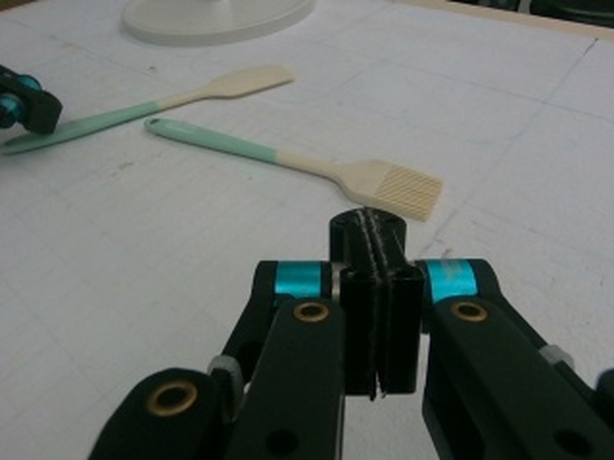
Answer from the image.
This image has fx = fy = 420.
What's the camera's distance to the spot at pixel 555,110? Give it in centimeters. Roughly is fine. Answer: 27 cm
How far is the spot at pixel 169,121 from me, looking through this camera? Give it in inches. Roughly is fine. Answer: 11 in
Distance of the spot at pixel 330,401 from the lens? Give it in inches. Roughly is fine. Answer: 2 in
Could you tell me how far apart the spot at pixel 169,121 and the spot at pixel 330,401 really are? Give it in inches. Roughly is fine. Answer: 10 in
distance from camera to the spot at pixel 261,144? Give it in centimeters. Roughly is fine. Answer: 27 cm
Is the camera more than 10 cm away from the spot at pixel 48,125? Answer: Yes
